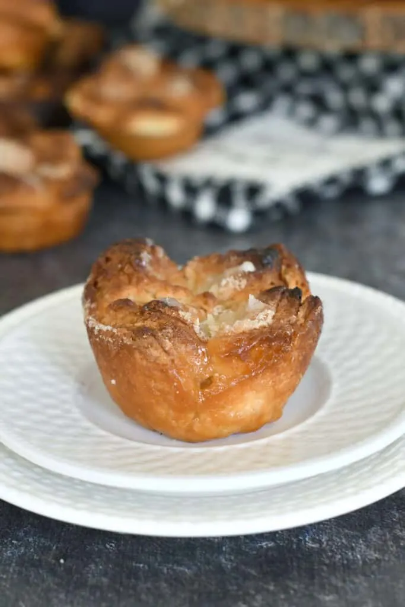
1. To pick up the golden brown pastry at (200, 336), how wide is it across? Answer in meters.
0.075 m
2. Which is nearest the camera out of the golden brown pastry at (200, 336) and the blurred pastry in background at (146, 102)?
the golden brown pastry
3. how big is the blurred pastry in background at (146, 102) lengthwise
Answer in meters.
0.081 m
